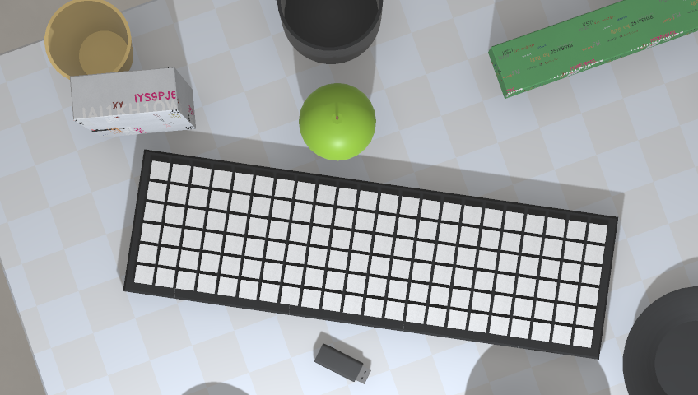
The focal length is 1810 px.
1. How far back from the lens is the plug seen at [342, 364]?
Options: 77 centimetres | 163 centimetres | 37 centimetres | 346 centimetres
163 centimetres
2. What is the true 3D distance from the cup seen at [88, 39] to the keyboard seen at [371, 254]?
Options: 33 centimetres | 60 centimetres
33 centimetres
3. How much distance separates the camera from the cup seen at [88, 39]?
Options: 539 centimetres | 165 centimetres | 299 centimetres
165 centimetres
4. At what distance from the camera does the keyboard seen at [371, 254] appear?
Options: 342 centimetres | 716 centimetres | 78 centimetres | 163 centimetres
163 centimetres
